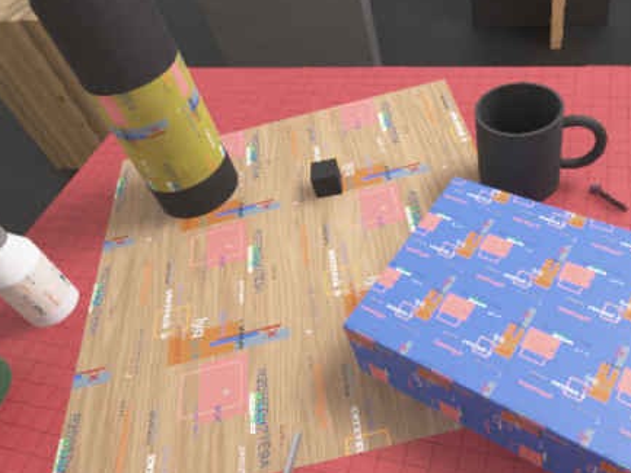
what depth is the bottle at <120, 51> at
(in cm) Tell me briefly.
Estimated at 47.6 cm.
what depth is the cube at <325, 178> at
(in cm) Tell me briefly.
Estimated at 56.4 cm.
what depth is the box at <560, 341> at
(in cm) Tell me briefly.
Estimated at 34.8 cm.
what depth is the spot at pixel <612, 464> at
(in cm) Tell me briefly.
Estimated at 29.9 cm.
